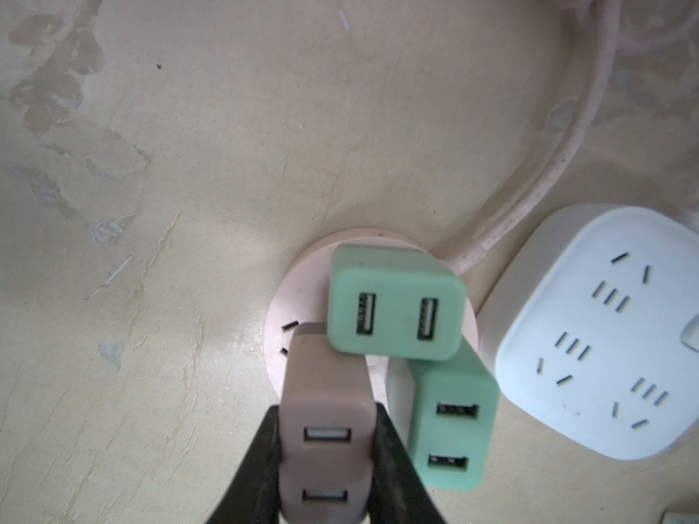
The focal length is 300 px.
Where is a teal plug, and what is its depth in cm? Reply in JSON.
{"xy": [397, 297], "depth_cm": 8.5}
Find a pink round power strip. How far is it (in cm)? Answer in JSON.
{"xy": [301, 297], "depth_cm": 13.5}
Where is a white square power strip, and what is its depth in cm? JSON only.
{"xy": [613, 319], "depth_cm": 12.8}
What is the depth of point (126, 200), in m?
0.161
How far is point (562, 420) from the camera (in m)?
0.138
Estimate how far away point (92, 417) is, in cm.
18.9
